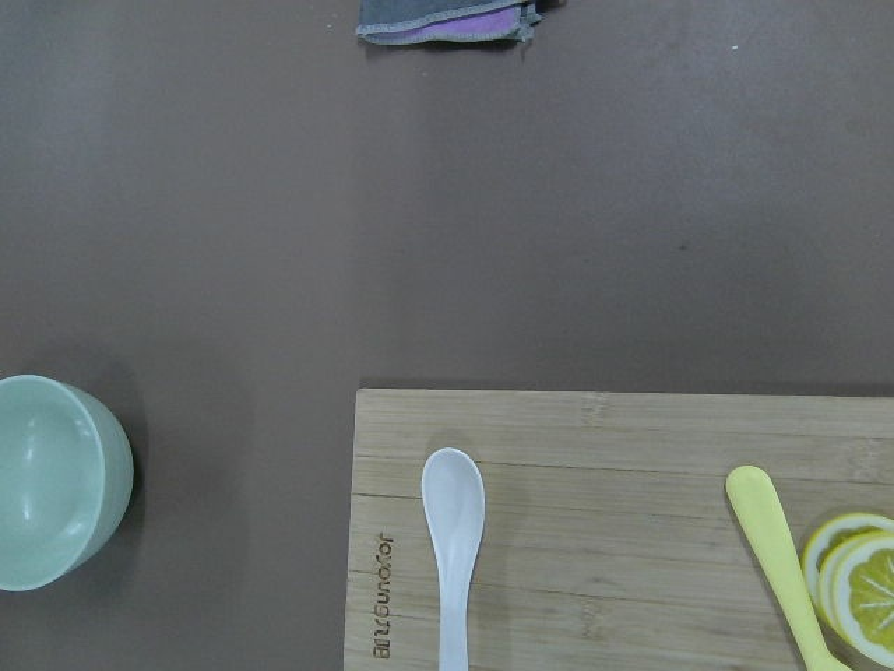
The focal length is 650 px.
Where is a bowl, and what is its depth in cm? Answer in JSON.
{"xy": [66, 462], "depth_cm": 45.8}
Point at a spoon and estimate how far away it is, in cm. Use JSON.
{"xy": [451, 478], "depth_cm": 36.2}
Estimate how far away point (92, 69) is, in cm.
50.6
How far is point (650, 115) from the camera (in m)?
0.386
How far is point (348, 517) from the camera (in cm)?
40.6
